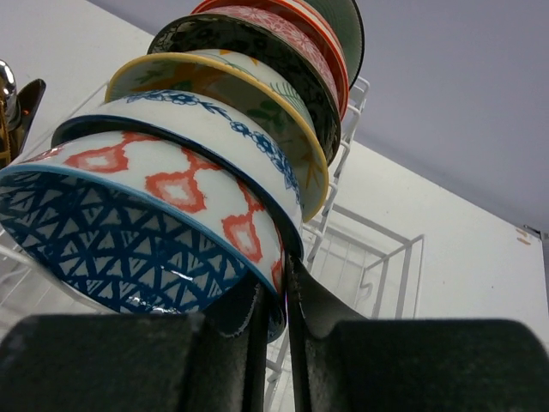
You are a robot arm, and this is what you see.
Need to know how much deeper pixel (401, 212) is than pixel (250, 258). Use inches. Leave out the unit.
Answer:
18.7
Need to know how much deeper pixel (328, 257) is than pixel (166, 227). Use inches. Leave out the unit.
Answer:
12.9
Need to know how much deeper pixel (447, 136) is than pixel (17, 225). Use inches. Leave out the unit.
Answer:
17.5
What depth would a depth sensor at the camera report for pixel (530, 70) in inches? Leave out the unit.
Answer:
17.9
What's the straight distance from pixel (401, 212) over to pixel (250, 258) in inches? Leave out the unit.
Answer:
20.6
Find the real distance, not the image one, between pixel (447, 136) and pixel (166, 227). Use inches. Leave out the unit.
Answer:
21.6
